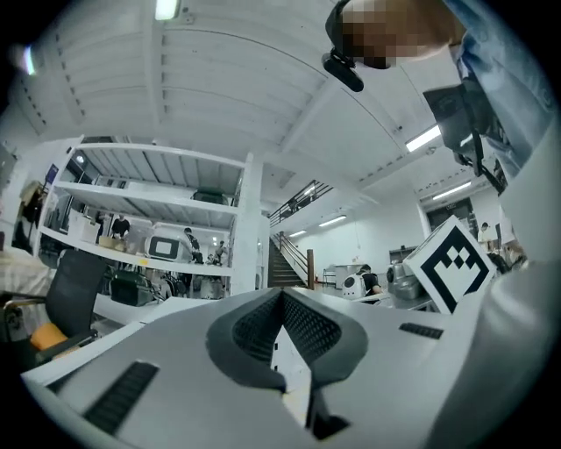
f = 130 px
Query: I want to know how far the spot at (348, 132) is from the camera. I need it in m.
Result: 1.65 m
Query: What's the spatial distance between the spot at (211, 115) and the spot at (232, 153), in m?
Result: 0.66 m
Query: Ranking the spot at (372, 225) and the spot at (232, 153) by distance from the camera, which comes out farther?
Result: The spot at (372, 225)
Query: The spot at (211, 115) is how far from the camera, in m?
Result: 1.40 m
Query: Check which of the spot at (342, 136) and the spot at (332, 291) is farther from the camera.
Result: The spot at (332, 291)
